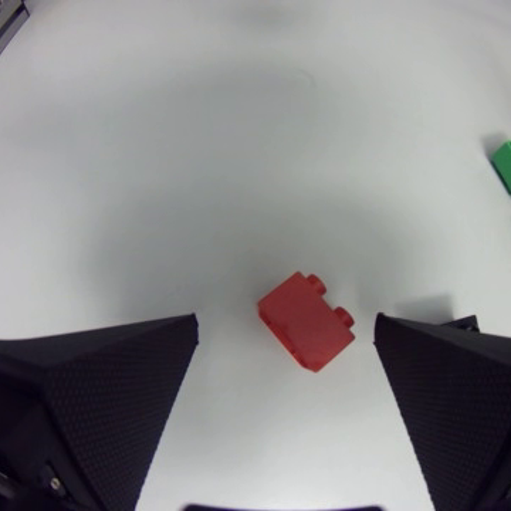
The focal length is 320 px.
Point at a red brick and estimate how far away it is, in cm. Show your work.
Location: (307, 320)
Edges: (278, 285), (338, 354)
Apparent size = √((338 − 278)² + (354 − 285)²) = 91 px
True size ≈ 3.1 cm
Distance from the camera = focal length × true size / apparent size = 320 × 3.1 / 91 = 10.9 cm
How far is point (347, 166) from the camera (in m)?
0.17
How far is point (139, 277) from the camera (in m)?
0.14
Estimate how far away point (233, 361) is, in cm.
13.0
